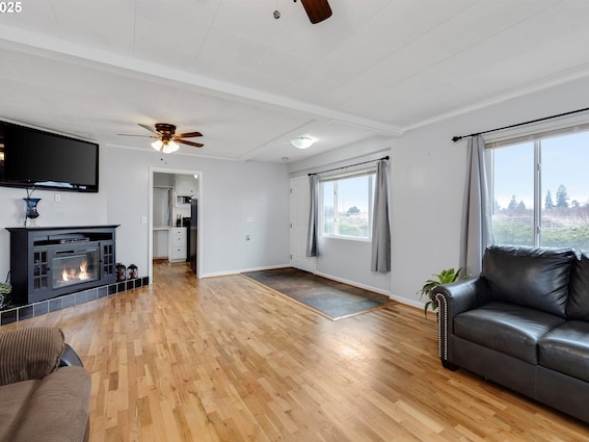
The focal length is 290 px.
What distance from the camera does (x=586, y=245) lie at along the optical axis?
97.9 inches

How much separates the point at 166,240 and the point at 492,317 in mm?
8230

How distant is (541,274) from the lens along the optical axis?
2332 mm

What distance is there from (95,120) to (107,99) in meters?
0.92

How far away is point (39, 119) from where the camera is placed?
3808mm

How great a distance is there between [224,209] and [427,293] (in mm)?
4280

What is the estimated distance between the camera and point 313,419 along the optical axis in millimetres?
1820

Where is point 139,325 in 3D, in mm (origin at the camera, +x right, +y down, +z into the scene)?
(-1773, 1195, 3429)

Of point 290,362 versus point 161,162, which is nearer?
point 290,362

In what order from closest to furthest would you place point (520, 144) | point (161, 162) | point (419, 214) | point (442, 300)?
point (442, 300), point (520, 144), point (419, 214), point (161, 162)

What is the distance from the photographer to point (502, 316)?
216 cm

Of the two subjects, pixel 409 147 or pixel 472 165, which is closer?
pixel 472 165

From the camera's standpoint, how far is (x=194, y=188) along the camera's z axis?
8.39m

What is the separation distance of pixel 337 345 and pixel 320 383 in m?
0.66

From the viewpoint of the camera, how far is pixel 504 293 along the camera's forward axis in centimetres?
251

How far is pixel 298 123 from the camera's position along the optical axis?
3778mm

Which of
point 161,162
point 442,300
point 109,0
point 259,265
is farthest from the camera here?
point 259,265

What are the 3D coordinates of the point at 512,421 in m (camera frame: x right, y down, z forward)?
(1.35, 1.24, 1.74)

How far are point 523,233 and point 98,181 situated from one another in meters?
5.85

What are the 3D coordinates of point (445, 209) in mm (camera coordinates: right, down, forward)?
(1850, -140, 3490)

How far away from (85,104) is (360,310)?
13.2 feet

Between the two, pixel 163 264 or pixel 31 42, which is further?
pixel 163 264

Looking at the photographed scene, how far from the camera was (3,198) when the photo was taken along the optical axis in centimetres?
385
